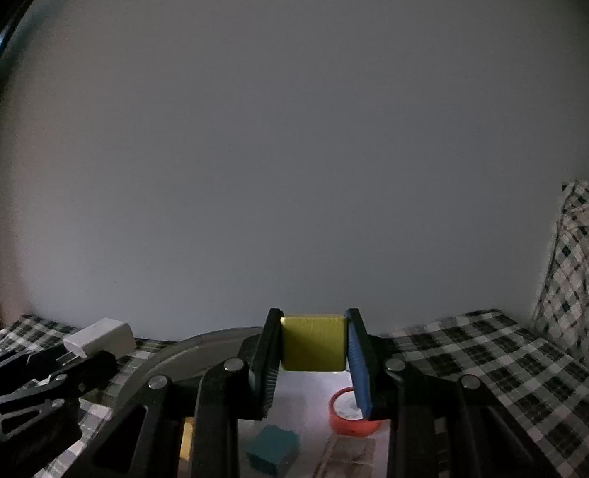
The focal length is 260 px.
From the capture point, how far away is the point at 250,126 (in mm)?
322

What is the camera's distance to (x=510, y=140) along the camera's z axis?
1.077 feet

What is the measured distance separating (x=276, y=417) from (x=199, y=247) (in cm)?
24.9

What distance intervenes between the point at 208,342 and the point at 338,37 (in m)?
0.46

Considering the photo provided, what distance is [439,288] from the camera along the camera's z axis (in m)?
0.38

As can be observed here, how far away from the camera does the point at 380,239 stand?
0.36 m

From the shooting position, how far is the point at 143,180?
0.33 metres

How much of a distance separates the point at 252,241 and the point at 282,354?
258mm

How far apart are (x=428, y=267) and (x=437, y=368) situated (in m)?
0.16

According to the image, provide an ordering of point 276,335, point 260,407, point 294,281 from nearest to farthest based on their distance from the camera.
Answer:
point 260,407 < point 276,335 < point 294,281

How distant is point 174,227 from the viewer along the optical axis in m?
0.35

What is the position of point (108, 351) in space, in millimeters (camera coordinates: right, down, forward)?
(-118, 68, 116)

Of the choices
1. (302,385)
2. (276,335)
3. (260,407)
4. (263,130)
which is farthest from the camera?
(263,130)

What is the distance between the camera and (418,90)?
0.31 metres

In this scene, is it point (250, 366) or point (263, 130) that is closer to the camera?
point (250, 366)

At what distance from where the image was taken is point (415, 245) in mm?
361

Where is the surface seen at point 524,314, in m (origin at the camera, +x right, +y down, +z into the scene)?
(0.553, 0.177, 0.407)

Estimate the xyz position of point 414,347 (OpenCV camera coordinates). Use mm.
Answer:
(183, 167, 334)

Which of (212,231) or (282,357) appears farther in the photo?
(212,231)

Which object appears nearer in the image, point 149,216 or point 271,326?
point 271,326

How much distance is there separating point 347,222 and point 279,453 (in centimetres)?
29.3

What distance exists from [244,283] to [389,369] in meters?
0.31

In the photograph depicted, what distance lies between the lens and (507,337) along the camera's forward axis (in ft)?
0.97
